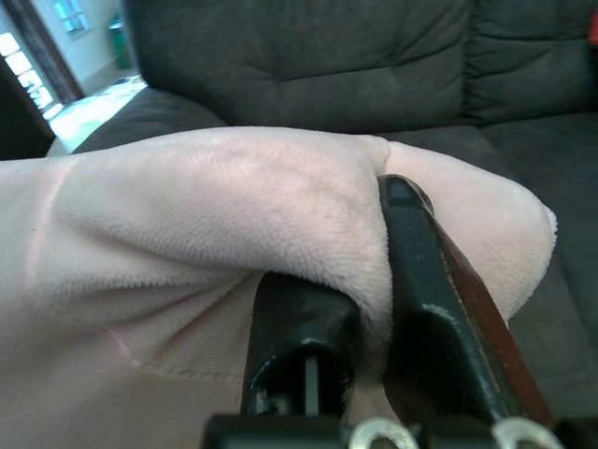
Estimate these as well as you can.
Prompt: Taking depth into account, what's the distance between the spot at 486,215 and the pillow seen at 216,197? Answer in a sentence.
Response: My estimate is 0.063 m.

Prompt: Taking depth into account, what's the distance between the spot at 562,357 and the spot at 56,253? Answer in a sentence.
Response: My estimate is 0.488 m.

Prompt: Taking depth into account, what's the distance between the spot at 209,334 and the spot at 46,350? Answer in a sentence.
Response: My estimate is 0.043 m.

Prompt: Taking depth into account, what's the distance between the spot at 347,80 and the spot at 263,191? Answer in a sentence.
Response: My estimate is 0.777 m.

